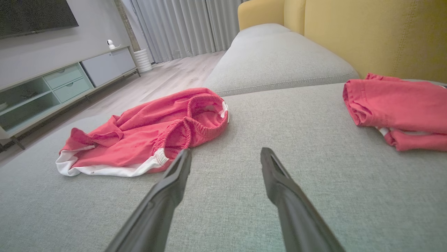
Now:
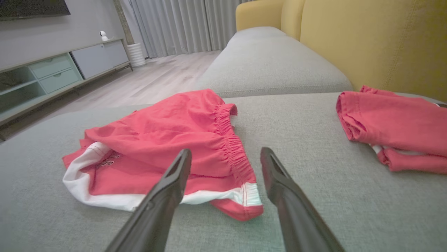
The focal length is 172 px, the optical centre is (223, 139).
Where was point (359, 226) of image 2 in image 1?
[369, 201]
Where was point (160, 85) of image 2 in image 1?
[167, 89]
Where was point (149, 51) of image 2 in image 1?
[155, 56]
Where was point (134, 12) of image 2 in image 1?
[138, 19]
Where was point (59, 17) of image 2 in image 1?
[68, 29]
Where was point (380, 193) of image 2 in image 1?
[388, 171]
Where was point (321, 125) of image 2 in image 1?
[329, 113]
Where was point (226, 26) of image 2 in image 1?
[229, 26]
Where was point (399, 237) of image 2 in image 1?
[408, 210]
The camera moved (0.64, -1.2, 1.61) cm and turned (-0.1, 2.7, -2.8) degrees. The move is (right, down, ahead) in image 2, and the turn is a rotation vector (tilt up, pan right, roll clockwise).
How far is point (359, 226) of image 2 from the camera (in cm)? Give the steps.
In image 1: (369, 201)
Lens distortion: small
With the camera's turn undone = (369, 201) rotated by (0.1, -2.7, 2.8) degrees = (352, 205)
Shift in y = 205 - 226 = -21 px
Pixels from centre = 205 - 139 = 66 px
Depth = (focal length * move down - pixels from centre * move ahead) / shift = (172 * (-1.2) - 66 * 1.61) / (-21) = (-206.4 - 106.26) / (-21) = -312.66 / (-21) = 14.9 cm
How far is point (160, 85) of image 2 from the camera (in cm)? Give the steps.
In image 1: (167, 89)
Lens distortion: small
With the camera's turn undone = (167, 89) rotated by (0.1, -2.7, 2.8) degrees = (160, 85)
Shift in x = 160 - 160 = 0 px, too small to triangulate
Depth by eye ~ 189.7 cm
